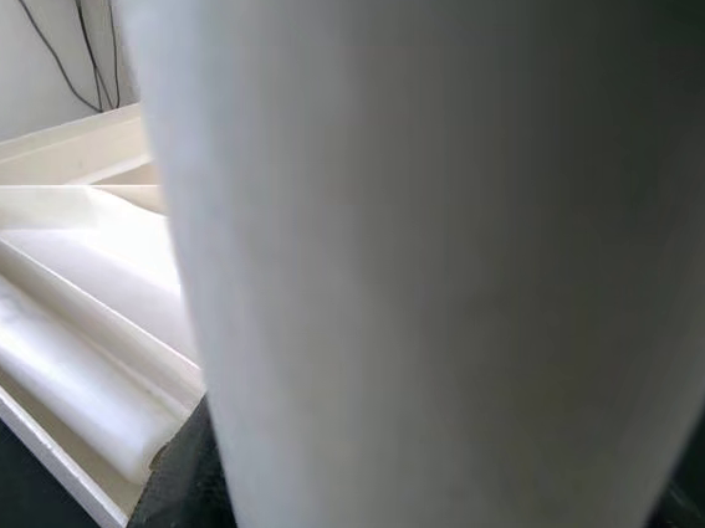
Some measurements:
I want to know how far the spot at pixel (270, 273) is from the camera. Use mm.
Estimated at 63 mm.

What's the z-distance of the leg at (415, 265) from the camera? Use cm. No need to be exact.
The camera is 6 cm from the leg at (415, 265).

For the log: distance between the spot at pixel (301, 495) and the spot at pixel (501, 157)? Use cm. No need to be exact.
My estimate is 5 cm.

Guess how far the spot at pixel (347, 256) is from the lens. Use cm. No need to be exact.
Maybe 6 cm.

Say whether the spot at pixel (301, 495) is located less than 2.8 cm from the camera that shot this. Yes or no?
No.

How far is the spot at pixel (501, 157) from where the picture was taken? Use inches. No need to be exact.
It's about 2 in away.

